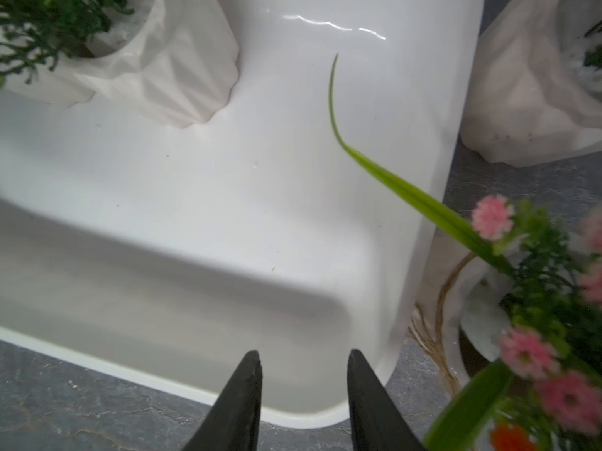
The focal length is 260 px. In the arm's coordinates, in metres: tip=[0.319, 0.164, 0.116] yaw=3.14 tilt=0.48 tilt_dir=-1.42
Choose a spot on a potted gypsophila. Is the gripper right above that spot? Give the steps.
Potted gypsophila: pixel (591, 376)
Spot straight below the gripper: (317, 297)
Error right in the picture ≈ 0.062 m
Error up in the picture ≈ 0.021 m (measured in the arm's xy plane; from this camera angle, the point appears below the landing spot)
Picture right, in the arm's axes = (cos(yaw), sin(yaw)) = (cos(3.14), sin(3.14)) = (-1.000, 0.002)
Picture up, in the arm's axes = (-sin(yaw), cos(yaw)) = (-0.002, -1.000)
Move = error right × picture right + error up × picture up = 0.062 × (-1.000, 0.002) + 0.021 × (-0.002, -1.000) = (-0.062, -0.021) m
New position = tip + move = (0.319, 0.164) + (-0.062, -0.021) = (0.257, 0.143) m
Distance to move = √((-0.062)² + (-0.021)²) = 0.065 m
Lined up (within 0.02 m)? 0.065 ≥ 0.02, so no
